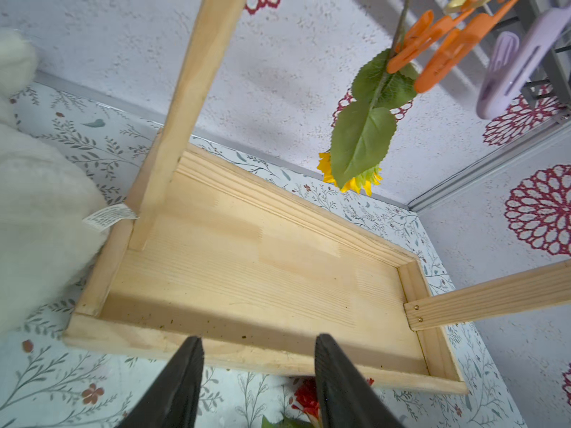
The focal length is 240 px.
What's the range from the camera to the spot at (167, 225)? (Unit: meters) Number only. 0.286
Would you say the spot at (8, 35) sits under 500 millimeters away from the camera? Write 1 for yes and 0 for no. 1
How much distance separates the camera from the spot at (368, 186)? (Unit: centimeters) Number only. 28.1
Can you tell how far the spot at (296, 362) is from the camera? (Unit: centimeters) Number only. 25.6
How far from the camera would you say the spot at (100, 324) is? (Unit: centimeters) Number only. 17.0
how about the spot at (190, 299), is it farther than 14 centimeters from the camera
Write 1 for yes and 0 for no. 1
